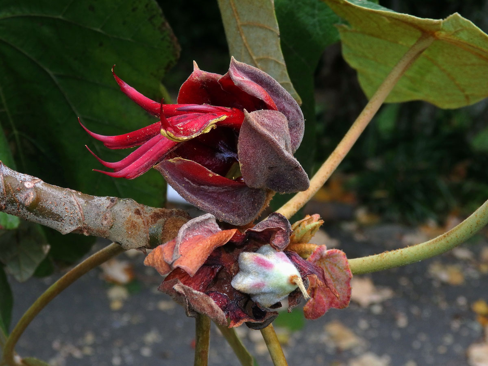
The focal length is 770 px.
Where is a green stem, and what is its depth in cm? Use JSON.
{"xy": [356, 128], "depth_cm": 33.3}
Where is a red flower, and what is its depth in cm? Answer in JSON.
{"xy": [218, 142], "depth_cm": 27.7}
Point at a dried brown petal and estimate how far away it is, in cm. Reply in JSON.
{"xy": [334, 277], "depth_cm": 27.1}
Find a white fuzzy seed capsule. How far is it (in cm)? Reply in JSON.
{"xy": [267, 275], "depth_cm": 25.3}
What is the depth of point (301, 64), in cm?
40.8
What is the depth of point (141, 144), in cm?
26.4
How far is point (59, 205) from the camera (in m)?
0.251
